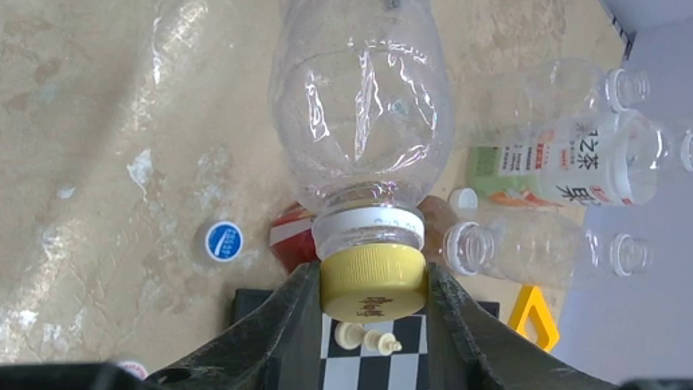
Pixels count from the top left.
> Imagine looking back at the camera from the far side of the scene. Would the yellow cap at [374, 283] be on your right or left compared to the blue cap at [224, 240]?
left
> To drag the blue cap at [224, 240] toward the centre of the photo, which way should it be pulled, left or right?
right
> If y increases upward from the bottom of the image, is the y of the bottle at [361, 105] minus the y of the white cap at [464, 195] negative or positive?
positive
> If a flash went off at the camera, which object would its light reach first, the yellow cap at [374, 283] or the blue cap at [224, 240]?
the yellow cap
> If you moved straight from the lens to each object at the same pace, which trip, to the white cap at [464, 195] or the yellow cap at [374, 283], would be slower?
the white cap
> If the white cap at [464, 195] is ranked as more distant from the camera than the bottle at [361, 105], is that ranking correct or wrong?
correct
